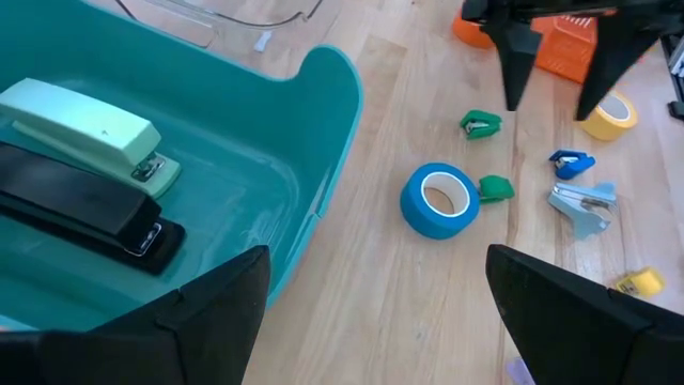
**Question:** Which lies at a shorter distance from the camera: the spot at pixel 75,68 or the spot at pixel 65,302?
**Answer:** The spot at pixel 65,302

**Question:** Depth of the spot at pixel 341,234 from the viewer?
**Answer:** About 10.7 inches

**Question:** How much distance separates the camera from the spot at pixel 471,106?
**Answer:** About 14.8 inches

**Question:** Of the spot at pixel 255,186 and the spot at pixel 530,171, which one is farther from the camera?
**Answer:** The spot at pixel 530,171

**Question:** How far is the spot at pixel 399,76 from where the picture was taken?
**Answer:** About 14.8 inches

